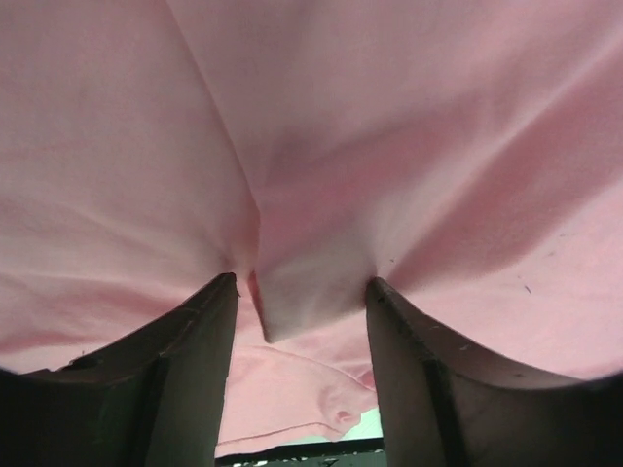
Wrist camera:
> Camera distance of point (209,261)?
14.3 cm
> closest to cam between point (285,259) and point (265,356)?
Point (285,259)
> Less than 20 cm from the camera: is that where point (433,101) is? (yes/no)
Yes
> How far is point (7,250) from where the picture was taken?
11.9 cm
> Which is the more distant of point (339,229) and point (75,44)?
Point (339,229)
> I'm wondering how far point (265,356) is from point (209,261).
7.4 cm
